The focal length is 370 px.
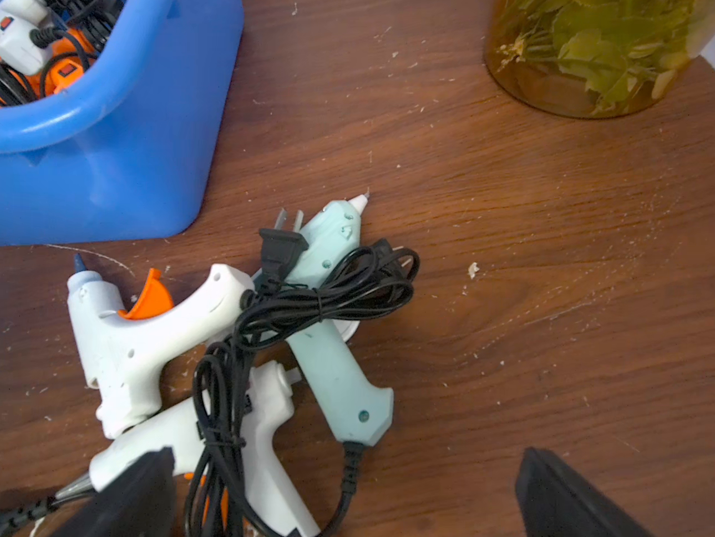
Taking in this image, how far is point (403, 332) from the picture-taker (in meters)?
0.23

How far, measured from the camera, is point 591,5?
238 millimetres

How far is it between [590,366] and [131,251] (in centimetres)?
30.5

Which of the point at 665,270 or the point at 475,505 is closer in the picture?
the point at 475,505

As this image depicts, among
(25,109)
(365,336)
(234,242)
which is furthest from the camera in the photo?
(234,242)

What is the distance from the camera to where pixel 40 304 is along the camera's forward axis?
25.5cm

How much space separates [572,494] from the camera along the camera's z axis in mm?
81

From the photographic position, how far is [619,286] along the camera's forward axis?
0.768 ft

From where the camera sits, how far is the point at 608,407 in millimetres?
204

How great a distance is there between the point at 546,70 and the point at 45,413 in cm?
40.2

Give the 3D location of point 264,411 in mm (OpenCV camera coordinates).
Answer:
(-49, 69, 192)

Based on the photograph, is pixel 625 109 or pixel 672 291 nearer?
pixel 672 291

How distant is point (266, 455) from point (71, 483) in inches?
4.34

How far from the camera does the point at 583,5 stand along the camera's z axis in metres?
0.24

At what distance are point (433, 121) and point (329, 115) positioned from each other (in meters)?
0.09

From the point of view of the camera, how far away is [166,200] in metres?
0.23

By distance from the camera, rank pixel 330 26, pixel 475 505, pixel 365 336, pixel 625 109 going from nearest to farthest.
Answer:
pixel 475 505 → pixel 365 336 → pixel 625 109 → pixel 330 26

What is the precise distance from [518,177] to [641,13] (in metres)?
0.11

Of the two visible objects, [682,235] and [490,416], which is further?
[682,235]

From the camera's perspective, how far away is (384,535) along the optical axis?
18.3 centimetres

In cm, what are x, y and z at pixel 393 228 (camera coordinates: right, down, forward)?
(2.4, -2.6, 26.1)

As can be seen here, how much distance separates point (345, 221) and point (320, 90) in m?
0.15

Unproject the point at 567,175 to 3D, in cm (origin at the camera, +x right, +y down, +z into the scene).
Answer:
(14.6, -6.1, 27.3)
